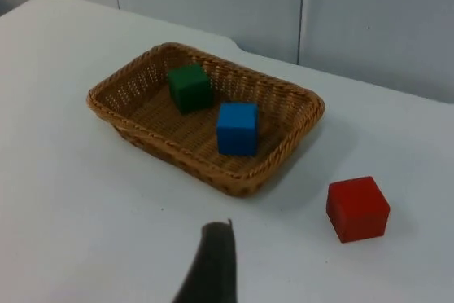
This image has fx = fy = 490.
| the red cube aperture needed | 67 millimetres |
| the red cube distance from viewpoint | 531 millimetres |
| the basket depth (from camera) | 601 millimetres |
